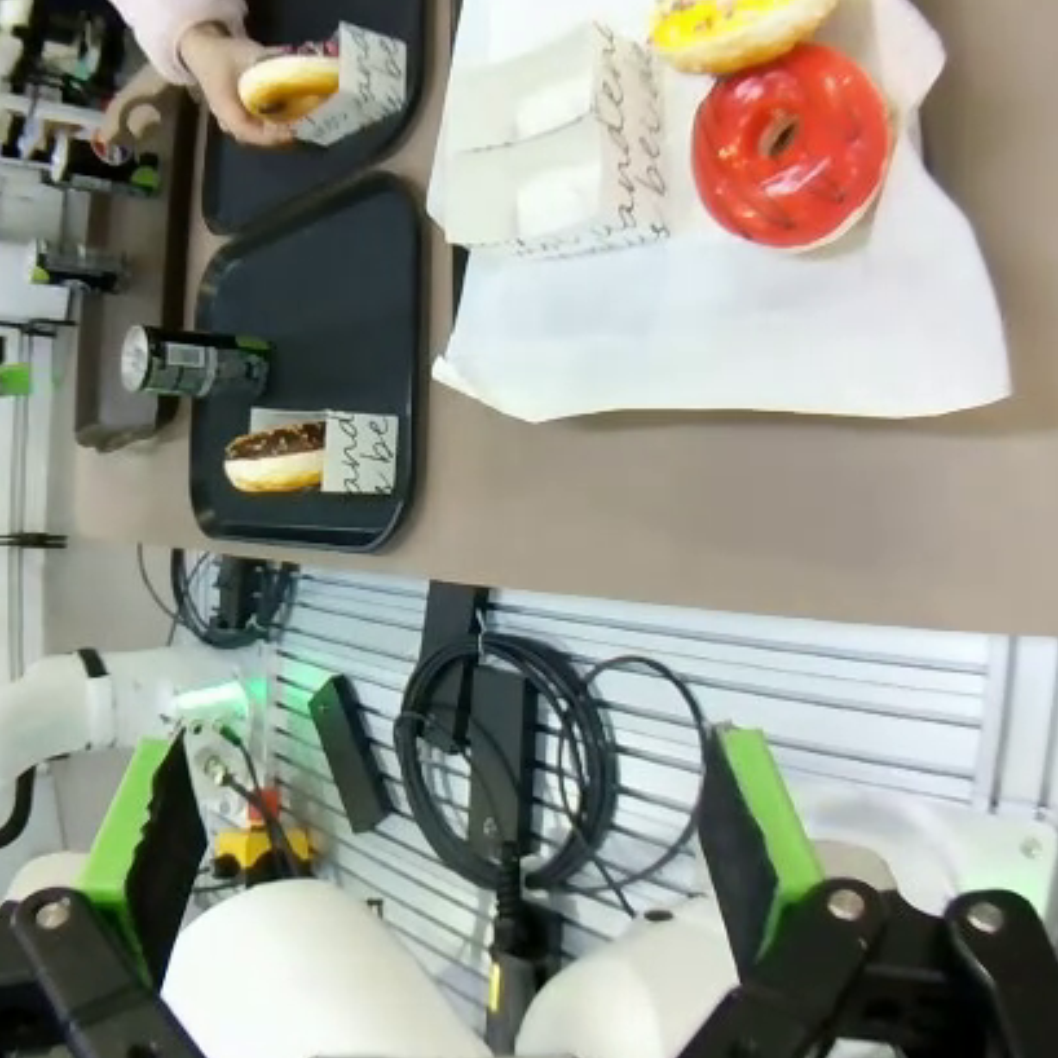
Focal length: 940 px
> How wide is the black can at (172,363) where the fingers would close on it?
About 2.1 inches
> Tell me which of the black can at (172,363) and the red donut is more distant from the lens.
The black can
